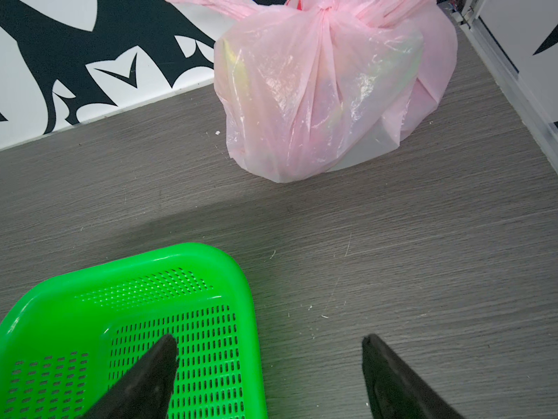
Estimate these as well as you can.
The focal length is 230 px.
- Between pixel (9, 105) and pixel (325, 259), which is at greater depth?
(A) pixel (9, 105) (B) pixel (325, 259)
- A
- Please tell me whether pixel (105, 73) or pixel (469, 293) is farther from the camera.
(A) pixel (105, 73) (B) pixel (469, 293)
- A
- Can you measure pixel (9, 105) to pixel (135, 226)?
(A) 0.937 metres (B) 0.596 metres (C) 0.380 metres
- C
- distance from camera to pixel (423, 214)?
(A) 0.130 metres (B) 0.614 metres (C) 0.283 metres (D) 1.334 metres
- C
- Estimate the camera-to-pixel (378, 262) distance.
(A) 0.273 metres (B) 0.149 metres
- A
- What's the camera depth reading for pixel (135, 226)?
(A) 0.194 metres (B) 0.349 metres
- B
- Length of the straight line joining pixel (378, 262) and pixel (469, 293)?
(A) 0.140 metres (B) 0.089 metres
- B
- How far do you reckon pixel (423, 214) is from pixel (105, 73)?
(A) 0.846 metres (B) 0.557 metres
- B
